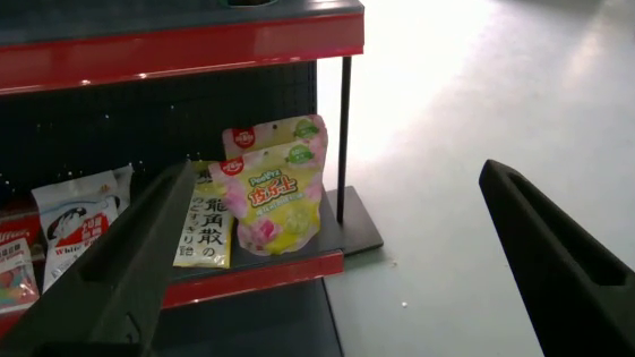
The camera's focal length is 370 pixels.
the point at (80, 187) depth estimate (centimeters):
69.5
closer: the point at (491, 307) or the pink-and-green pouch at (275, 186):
pink-and-green pouch at (275, 186)
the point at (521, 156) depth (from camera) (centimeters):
173.2
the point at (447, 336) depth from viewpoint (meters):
1.157
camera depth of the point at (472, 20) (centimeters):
258.5
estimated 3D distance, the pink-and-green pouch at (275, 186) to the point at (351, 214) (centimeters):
82.9
